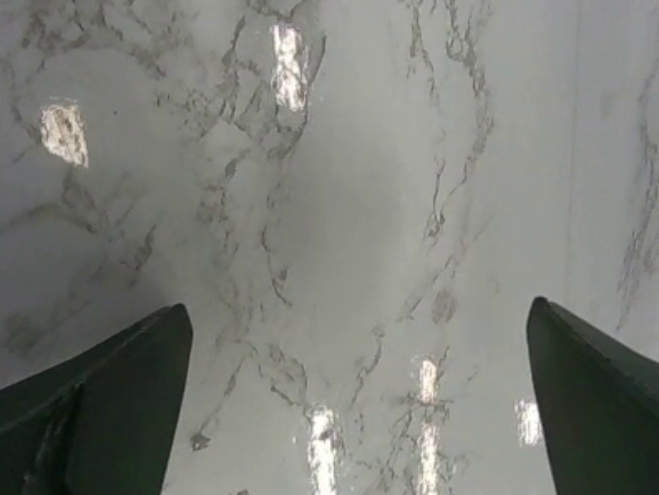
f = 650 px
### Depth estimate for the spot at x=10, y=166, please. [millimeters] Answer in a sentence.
From the viewpoint of this photo, the spot at x=10, y=166 is 127 mm away.

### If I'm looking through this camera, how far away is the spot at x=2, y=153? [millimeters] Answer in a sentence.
The distance from the camera to the spot at x=2, y=153 is 125 mm.

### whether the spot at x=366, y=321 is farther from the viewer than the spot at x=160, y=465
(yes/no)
yes

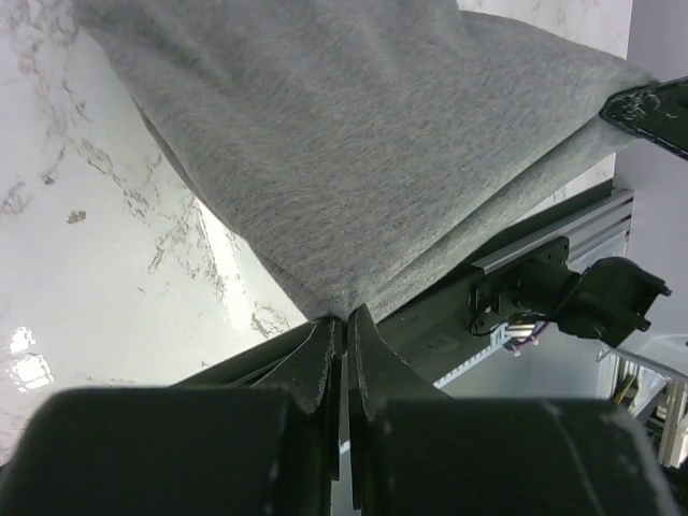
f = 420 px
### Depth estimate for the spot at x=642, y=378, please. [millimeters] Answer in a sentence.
From the viewpoint of this photo, the spot at x=642, y=378 is 951 mm away.

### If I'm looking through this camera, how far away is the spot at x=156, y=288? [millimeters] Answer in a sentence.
The distance from the camera to the spot at x=156, y=288 is 293 mm.

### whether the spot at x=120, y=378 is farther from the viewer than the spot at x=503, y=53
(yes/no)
yes

